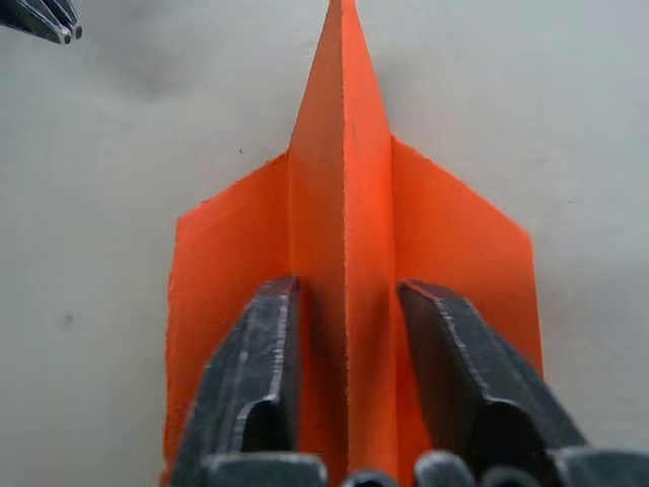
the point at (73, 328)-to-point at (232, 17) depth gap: 2.9 centimetres.
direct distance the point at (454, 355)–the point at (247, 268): 6.7 centimetres.
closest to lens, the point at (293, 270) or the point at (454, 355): The point at (454, 355).
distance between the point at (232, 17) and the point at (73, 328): 12.2 centimetres.
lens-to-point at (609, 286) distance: 10.4 centimetres.
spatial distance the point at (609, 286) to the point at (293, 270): 8.5 centimetres.
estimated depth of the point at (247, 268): 11.6 centimetres.
